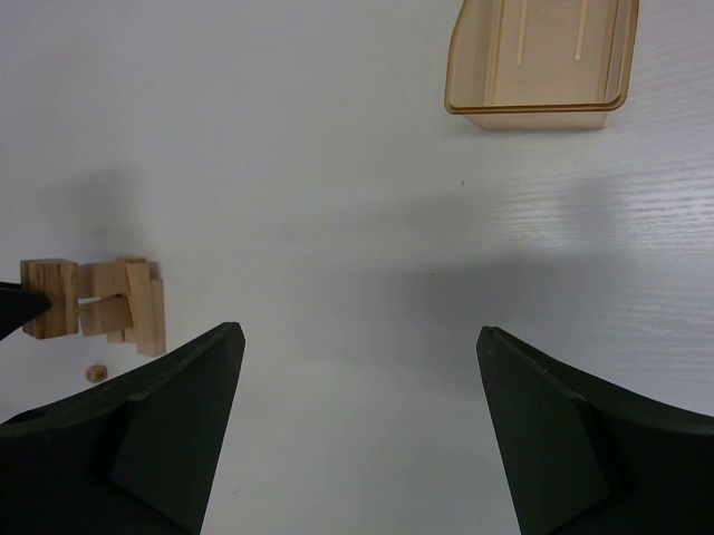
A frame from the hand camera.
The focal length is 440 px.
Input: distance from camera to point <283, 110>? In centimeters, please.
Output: 33.8 cm
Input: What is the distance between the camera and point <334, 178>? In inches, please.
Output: 12.8 in
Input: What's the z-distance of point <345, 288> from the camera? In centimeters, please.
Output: 33.0 cm
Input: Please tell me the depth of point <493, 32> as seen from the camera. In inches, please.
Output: 10.4 in
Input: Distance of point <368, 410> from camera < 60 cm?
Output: yes
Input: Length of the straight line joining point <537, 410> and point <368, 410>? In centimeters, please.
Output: 24.9 cm
